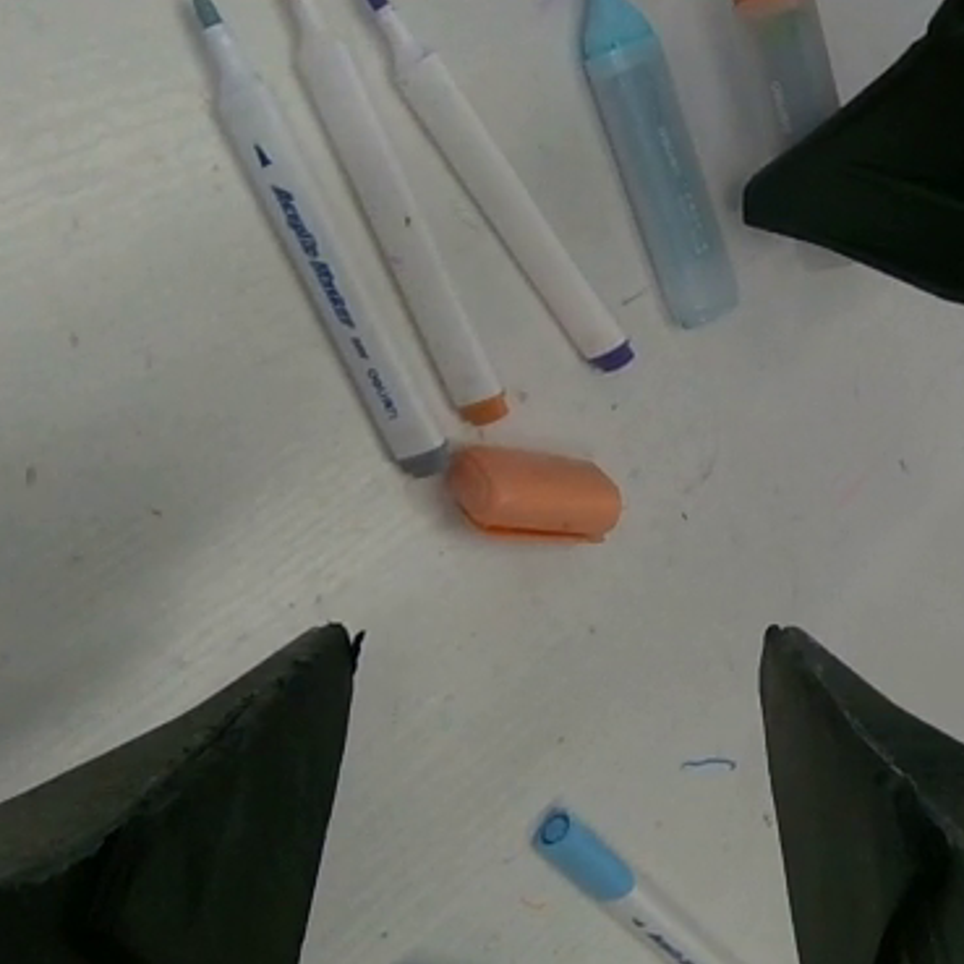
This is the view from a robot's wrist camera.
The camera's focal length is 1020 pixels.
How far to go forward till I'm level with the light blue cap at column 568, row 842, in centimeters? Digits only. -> 2.7
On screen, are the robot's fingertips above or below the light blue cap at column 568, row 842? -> above
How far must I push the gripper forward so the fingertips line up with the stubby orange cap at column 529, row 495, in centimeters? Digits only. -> 7.8
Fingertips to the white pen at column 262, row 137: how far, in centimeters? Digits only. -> 12.9
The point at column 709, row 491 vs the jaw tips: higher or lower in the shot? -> higher
